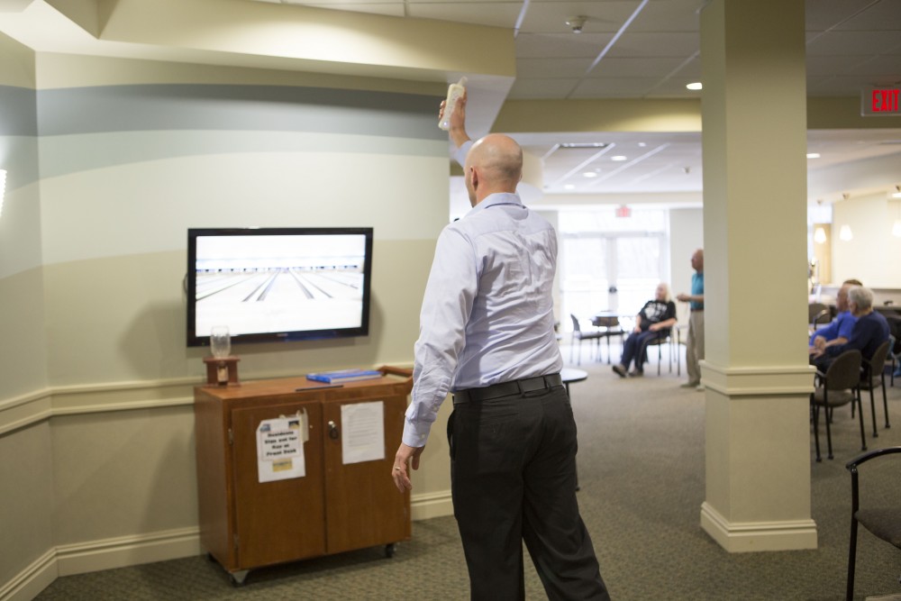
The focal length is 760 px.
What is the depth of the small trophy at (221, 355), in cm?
407.0
